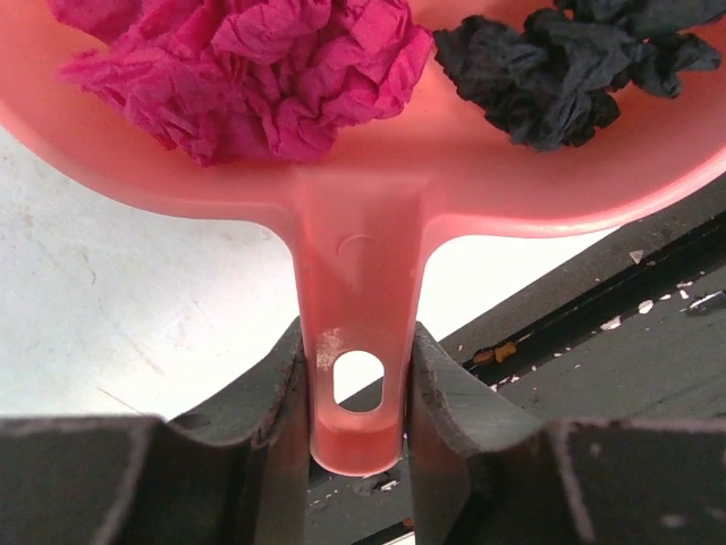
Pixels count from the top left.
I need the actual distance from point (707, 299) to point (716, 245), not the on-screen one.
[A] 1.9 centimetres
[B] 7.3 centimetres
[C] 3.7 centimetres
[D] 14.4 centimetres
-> A
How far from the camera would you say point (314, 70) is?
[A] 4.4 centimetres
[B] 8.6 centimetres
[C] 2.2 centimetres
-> B
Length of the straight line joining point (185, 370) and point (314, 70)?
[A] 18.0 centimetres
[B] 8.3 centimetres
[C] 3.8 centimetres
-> A
